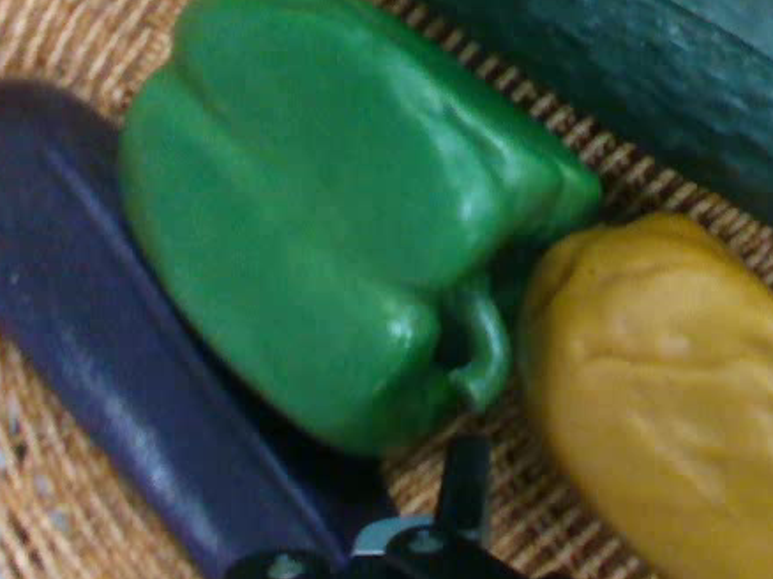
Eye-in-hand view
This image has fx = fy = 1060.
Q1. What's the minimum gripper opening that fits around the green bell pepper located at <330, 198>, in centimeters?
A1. 8.0 cm

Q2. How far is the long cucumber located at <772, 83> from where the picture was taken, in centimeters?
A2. 17.5 cm

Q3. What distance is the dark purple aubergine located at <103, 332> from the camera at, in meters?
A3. 0.203 m

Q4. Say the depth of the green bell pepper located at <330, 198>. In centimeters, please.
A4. 18.2 cm

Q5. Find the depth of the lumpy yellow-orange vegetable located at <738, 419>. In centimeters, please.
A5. 16.5 cm

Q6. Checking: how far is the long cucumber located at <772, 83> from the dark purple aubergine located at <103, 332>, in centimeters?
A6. 13.1 cm

